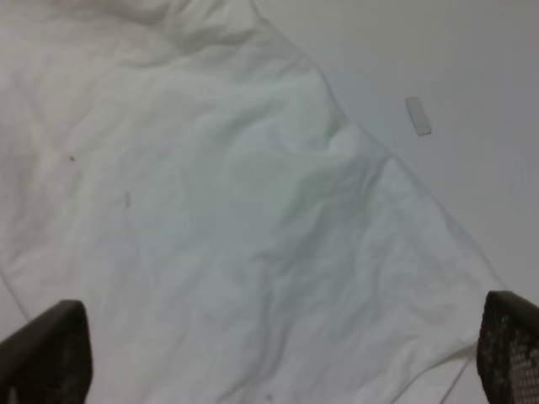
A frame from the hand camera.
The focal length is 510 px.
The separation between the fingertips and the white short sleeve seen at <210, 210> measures 8.6 in.
